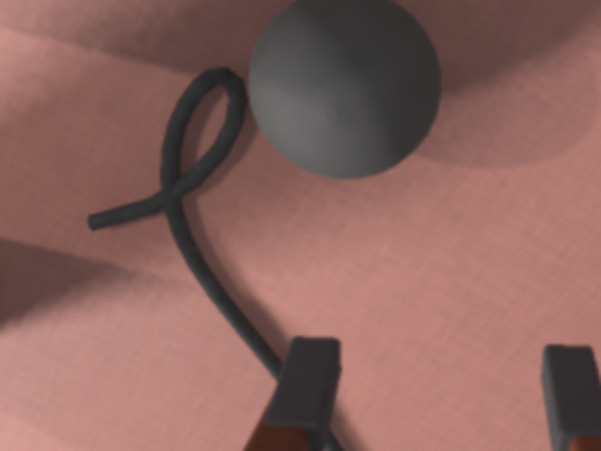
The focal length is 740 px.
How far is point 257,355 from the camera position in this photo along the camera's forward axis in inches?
11.86

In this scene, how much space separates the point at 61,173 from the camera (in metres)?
0.287

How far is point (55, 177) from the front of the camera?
0.947ft

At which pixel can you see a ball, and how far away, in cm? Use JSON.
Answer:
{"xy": [345, 82], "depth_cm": 19.2}

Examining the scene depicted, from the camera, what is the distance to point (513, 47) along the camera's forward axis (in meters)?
0.231

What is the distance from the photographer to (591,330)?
0.274 m
